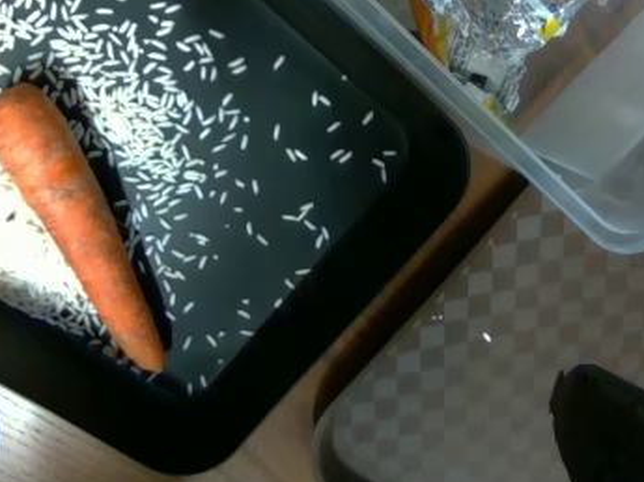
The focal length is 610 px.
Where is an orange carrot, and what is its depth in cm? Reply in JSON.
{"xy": [30, 137], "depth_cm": 21.8}
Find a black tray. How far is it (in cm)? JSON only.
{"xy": [180, 430], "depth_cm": 28.3}
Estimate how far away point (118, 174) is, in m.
0.254
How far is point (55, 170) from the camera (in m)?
0.223
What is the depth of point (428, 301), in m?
0.294
